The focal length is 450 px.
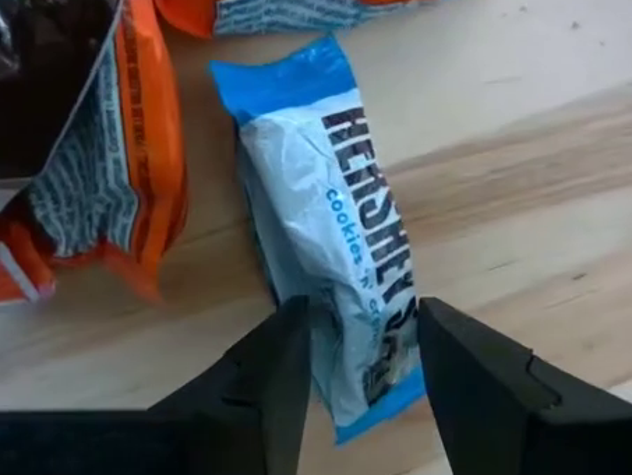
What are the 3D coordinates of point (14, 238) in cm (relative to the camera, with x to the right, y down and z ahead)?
(-5.7, 0.0, 8.6)

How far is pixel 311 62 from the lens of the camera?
0.089m

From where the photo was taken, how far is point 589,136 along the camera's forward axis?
113mm

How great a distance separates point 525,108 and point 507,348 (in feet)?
0.205

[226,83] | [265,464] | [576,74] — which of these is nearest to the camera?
[265,464]

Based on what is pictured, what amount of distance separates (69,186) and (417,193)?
0.074m

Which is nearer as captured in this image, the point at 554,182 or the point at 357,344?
the point at 357,344

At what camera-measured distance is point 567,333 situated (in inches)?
4.98

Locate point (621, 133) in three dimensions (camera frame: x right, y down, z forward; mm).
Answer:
(79, -27, 115)

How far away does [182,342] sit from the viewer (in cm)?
10.8

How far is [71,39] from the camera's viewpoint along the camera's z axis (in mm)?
63

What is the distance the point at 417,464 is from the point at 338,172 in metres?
0.092

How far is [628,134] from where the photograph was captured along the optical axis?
11.5 cm

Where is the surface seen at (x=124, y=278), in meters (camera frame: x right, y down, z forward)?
(-0.040, 0.009, 0.095)

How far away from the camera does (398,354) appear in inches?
3.92

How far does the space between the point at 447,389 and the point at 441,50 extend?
0.073 m

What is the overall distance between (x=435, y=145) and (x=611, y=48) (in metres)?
0.051

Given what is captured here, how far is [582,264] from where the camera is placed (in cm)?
12.2

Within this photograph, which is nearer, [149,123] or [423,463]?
[149,123]

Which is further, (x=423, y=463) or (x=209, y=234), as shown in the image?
(x=423, y=463)

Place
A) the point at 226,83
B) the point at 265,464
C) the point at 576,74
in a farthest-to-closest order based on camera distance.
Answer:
the point at 576,74 > the point at 226,83 > the point at 265,464

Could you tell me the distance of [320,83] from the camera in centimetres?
8.7

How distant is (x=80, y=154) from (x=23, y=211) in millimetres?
20
